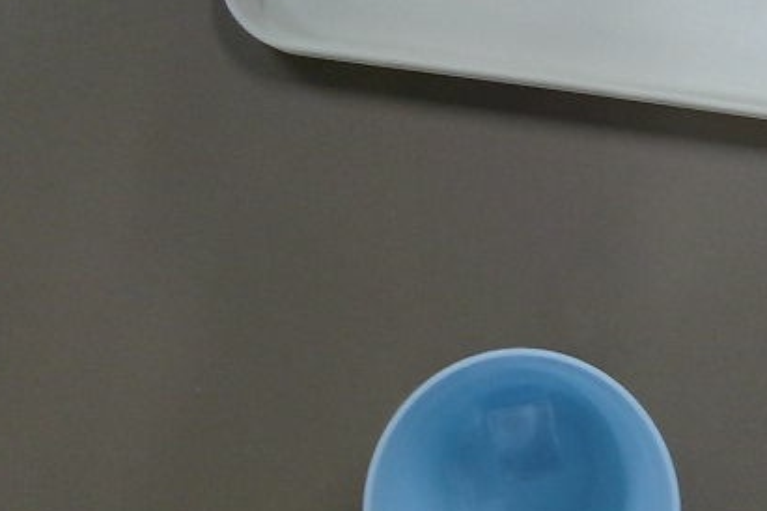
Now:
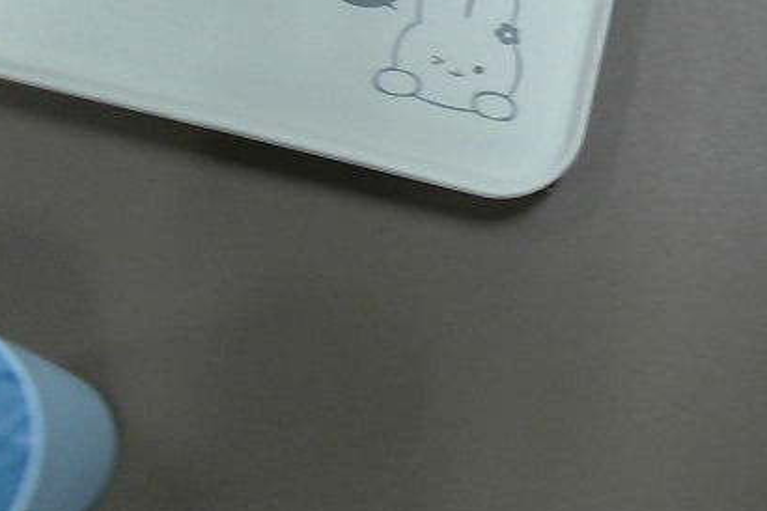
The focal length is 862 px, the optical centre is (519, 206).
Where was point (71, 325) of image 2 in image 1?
[536, 330]
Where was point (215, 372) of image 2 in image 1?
[699, 369]
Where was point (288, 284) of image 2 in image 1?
[759, 266]
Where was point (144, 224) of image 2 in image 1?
[591, 214]
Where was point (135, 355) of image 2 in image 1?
[610, 357]
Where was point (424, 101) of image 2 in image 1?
out of view
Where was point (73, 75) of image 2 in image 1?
[482, 56]
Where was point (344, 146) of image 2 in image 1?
out of view
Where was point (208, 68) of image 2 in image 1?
[624, 32]
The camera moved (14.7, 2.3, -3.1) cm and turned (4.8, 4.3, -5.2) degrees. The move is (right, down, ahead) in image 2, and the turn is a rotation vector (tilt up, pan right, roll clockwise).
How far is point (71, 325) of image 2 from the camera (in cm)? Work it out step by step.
In image 1: (536, 330)
Lens distortion: small
Without the rotation = (536, 330) rotated by (-4.8, -4.3, 5.2) degrees = (456, 403)
Disparity in x = 456 − 71 = 385 px
Pixels from centre = 456 − 519 = -63 px
Depth = (focal length × move right − pixels from centre × move ahead) ÷ disparity = (862 × 14.7 − (-63) × (-3.1)) ÷ 385 = (12671.4 − 195.3) ÷ 385 = 12476.1 ÷ 385 = 32.4 cm
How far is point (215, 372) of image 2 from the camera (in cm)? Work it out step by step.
In image 1: (699, 369)
Lens distortion: small
Without the rotation = (699, 369) rotated by (-4.8, -4.3, 5.2) degrees = (617, 456)
Disparity in x = 617 − 215 = 402 px
Pixels from centre = 617 − 519 = 98 px
Depth = (focal length × move right − pixels from centre × move ahead) ÷ disparity = (862 × 14.7 − 98 × (-3.1)) ÷ 402 = (12671.4 − (-303.8)) ÷ 402 = 12975.2 ÷ 402 = 32.3 cm
